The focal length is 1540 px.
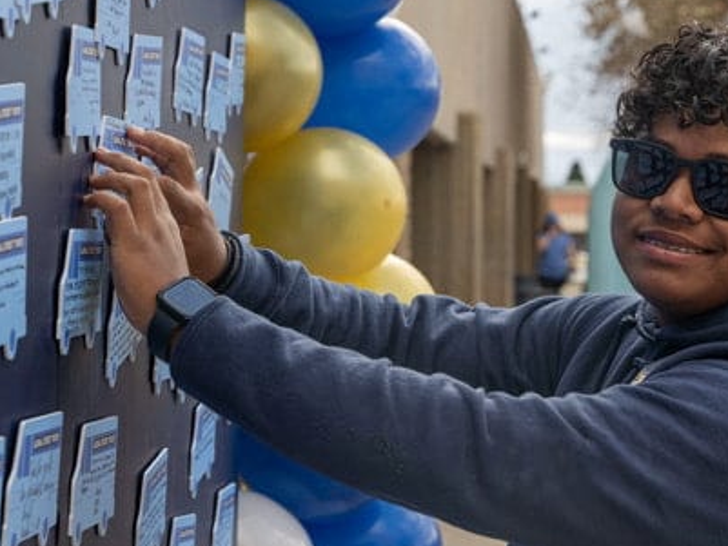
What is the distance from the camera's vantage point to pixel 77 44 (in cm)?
201

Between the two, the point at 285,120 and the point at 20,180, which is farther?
the point at 285,120

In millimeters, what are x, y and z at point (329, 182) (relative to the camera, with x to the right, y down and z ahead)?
(-79, -207, 3506)

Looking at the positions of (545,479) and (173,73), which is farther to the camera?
(173,73)

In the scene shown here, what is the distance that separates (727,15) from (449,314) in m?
20.9

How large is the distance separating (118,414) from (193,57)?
64cm

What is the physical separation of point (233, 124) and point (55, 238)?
3.31 feet

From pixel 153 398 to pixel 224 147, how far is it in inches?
22.7

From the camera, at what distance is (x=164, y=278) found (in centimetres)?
205

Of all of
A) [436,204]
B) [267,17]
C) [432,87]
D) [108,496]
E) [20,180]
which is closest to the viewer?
[20,180]

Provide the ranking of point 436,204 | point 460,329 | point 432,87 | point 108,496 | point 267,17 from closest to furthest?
1. point 108,496
2. point 460,329
3. point 267,17
4. point 432,87
5. point 436,204

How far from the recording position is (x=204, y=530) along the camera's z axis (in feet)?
9.42

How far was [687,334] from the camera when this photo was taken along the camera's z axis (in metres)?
2.22

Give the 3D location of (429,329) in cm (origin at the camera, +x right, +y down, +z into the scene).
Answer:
(12, 10, 277)

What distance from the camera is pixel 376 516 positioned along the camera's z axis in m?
3.80

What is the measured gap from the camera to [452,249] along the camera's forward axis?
13521mm

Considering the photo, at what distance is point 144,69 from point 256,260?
406 millimetres

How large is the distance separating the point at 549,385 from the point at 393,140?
1.35 meters

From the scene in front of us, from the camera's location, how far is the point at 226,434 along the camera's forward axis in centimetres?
307

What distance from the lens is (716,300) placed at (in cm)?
223

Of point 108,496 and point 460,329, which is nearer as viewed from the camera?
point 108,496

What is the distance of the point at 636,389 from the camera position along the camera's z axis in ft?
6.69

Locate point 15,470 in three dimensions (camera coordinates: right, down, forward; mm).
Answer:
(-425, 242, 1891)
